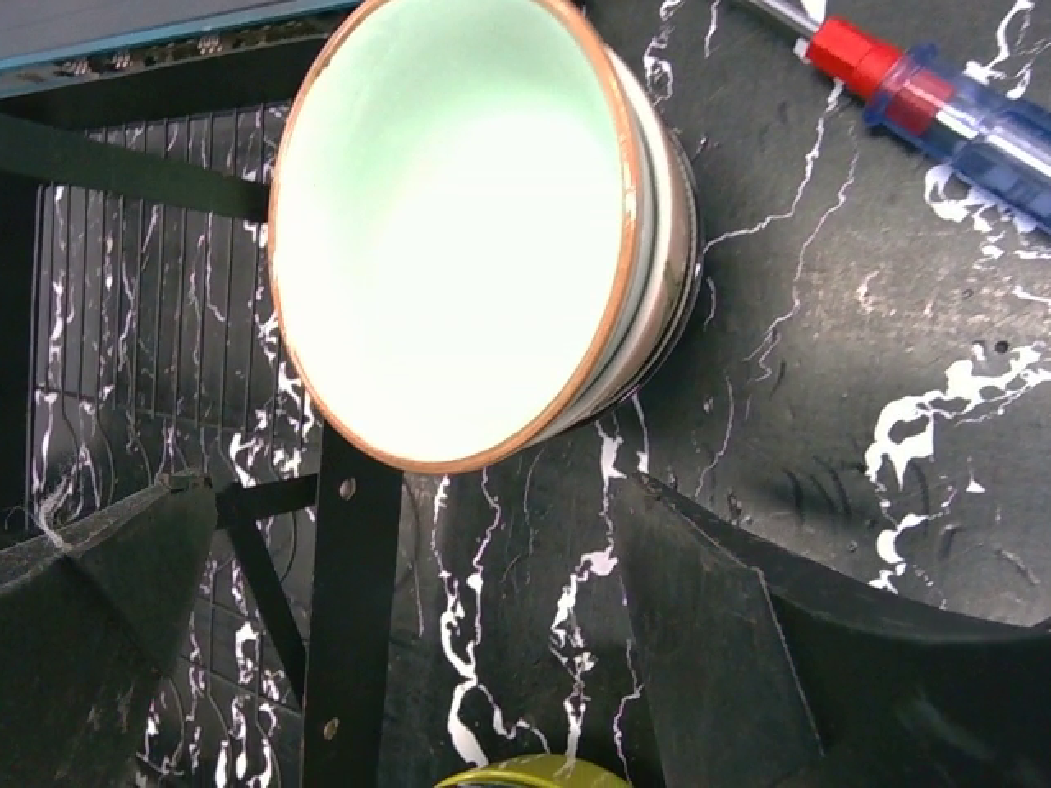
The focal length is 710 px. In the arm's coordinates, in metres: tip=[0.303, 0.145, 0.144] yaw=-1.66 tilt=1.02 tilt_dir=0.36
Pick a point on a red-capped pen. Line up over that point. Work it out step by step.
Red-capped pen: at (972, 123)
Going straight down, the gripper lands at: (475, 474)
Gap right in the picture ≈ 0.101 m
Gap up in the picture ≈ 0.089 m
Picture right, in the arm's axes = (cos(yaw), sin(yaw)) = (cos(-1.66), sin(-1.66)) = (-0.089, -0.996)
Picture up, in the arm's axes = (-sin(yaw), cos(yaw)) = (0.996, -0.089)
Move = gap right · picture right + gap up · picture up = 0.101 · (-0.089, -0.996) + 0.089 · (0.996, -0.089) = (0.080, -0.109) m
Target = tip + move = (0.303, 0.145) + (0.080, -0.109) = (0.383, 0.036) m
Distance to move = √(0.080² + (-0.109)²) = 0.135 m
Lined up before moving (within 0.02 m)? 0.135 ≥ 0.02, so no
